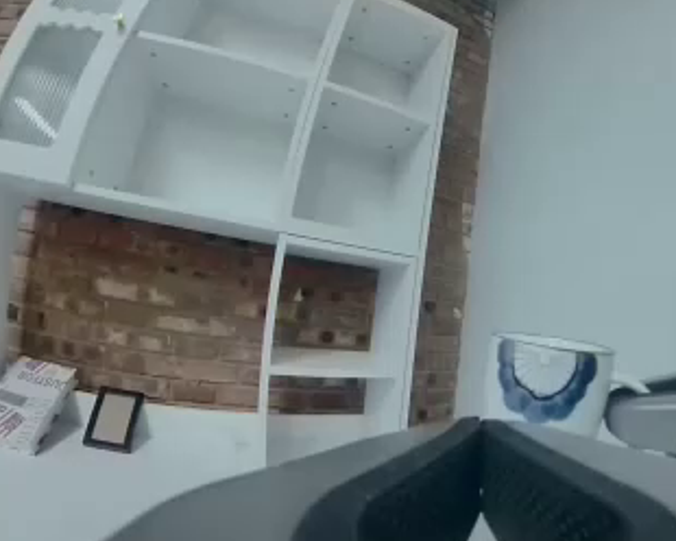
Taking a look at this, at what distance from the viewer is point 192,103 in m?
0.865

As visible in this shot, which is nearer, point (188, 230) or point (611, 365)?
point (611, 365)

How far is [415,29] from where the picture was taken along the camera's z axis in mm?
786

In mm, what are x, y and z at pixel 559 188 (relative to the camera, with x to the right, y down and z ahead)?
(568, -224, 717)

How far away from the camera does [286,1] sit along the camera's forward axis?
31.71 inches

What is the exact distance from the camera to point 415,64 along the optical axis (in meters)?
0.926

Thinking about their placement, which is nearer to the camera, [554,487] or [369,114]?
[554,487]

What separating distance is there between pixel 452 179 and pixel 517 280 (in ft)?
1.474

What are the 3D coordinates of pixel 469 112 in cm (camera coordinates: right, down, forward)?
(46.4, -61.6, 111.1)

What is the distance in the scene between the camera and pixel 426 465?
72 millimetres

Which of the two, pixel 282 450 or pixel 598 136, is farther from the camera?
pixel 282 450

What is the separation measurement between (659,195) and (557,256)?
30.5cm

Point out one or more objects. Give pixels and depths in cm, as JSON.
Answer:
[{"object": "cup", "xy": [546, 378], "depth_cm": 13.8}]

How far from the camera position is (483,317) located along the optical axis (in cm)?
96.7

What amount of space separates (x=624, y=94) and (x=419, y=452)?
0.920m

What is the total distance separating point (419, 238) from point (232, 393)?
0.658m

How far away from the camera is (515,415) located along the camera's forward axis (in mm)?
150

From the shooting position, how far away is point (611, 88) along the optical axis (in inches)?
22.20
